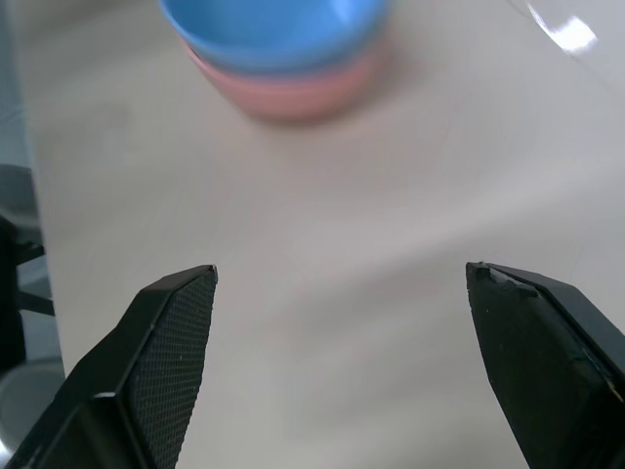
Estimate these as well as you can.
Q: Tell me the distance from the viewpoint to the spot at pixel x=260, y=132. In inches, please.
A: 11.0
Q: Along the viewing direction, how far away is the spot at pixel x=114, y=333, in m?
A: 0.065
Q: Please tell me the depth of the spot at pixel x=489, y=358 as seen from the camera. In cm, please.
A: 8.7
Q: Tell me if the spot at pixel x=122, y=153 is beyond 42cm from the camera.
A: No
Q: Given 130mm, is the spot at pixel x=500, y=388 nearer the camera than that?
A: Yes
